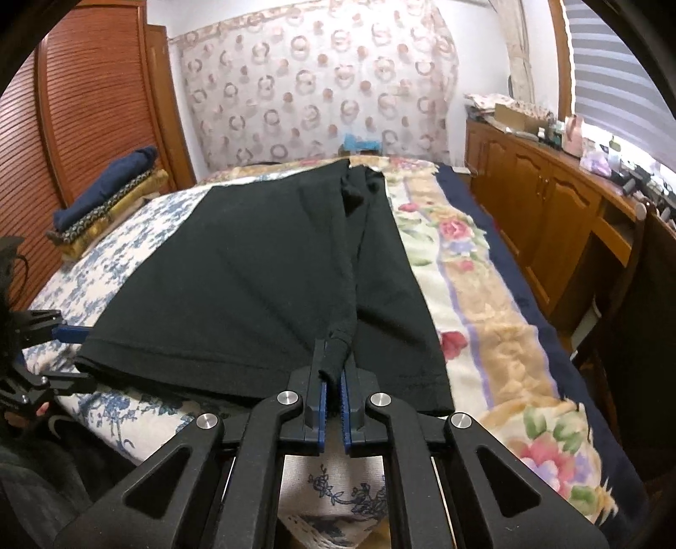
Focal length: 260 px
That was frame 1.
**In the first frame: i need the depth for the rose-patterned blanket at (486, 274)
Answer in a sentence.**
I'd say 57.8 cm.

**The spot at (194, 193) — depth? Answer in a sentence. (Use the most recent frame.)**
The spot at (194, 193) sits about 45.4 cm away.

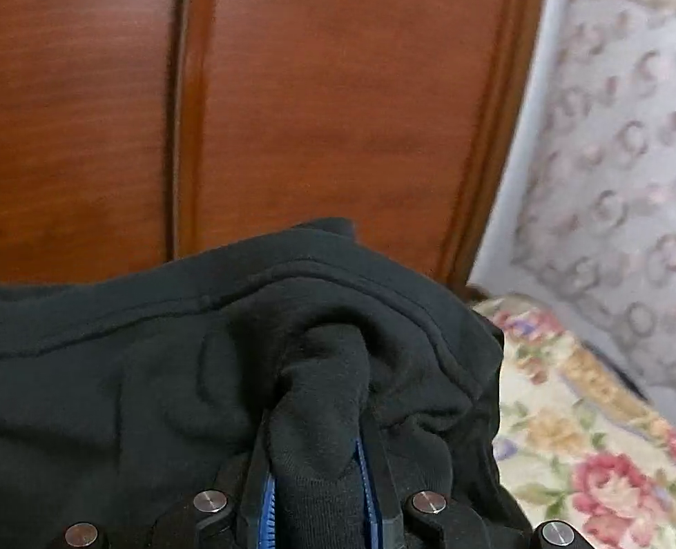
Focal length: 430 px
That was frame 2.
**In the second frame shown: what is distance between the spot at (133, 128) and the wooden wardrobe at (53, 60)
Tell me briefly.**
Straight line: 17.5 cm.

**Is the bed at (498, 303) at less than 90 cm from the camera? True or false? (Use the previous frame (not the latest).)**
True.

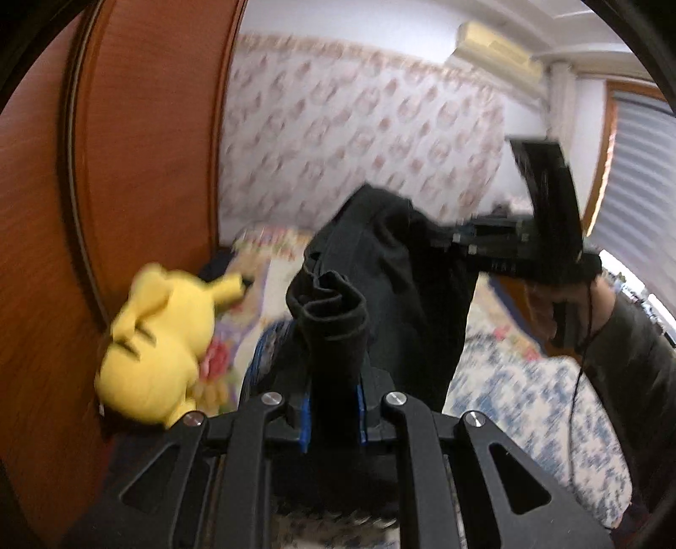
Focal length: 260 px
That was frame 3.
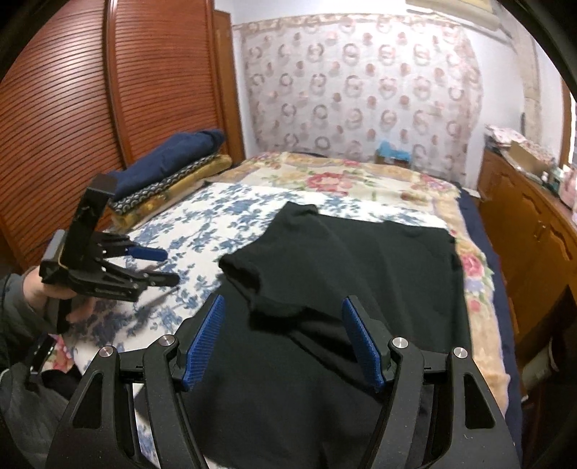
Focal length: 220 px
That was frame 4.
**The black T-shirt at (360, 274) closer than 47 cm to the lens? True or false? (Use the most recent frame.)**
True.

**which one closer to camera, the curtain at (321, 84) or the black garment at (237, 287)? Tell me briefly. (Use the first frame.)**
Closer: the black garment

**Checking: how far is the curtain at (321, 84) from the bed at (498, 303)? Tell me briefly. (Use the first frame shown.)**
Somewhere around 202.2 cm.

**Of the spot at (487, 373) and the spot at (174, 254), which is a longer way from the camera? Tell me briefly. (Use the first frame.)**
the spot at (487, 373)

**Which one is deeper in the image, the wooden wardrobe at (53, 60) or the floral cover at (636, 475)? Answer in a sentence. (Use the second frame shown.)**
The floral cover is the farther one.

